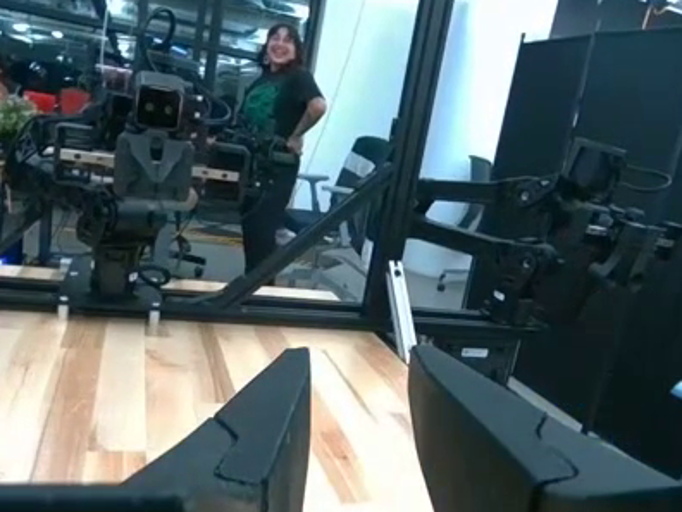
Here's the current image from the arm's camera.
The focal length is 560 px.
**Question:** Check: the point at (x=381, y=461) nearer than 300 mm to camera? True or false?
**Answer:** false

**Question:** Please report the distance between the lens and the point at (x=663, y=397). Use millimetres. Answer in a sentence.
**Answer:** Measured from the camera, the point at (x=663, y=397) is 2245 mm away.

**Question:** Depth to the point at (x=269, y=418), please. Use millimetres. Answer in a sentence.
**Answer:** Measured from the camera, the point at (x=269, y=418) is 73 mm away.

